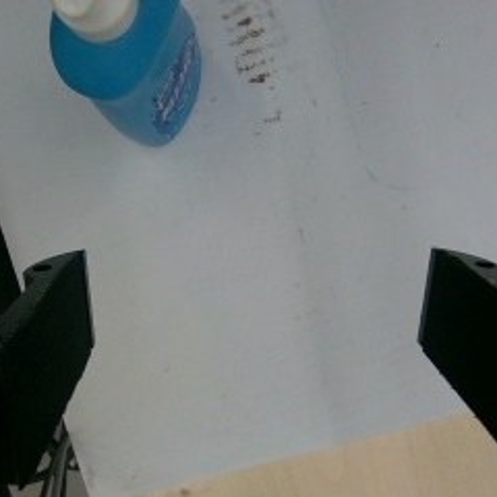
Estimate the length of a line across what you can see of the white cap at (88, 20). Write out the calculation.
Real span ≈ 2.7 cm
Edges: (63, 20), (131, 20)
Apparent span = 131 − 63 = 68 px
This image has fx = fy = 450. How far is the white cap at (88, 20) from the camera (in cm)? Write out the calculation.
Depth = focal length × real span ÷ apparent span = 450 × 2.7 ÷ 68 = 17.9 cm
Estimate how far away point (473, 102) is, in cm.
35.6
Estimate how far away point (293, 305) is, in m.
0.373
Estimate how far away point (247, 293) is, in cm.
37.3
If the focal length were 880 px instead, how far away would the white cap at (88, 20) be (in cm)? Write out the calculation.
Depth = focal length × real span ÷ apparent span = 880 × 2.7 ÷ 68 = 34.9 cm
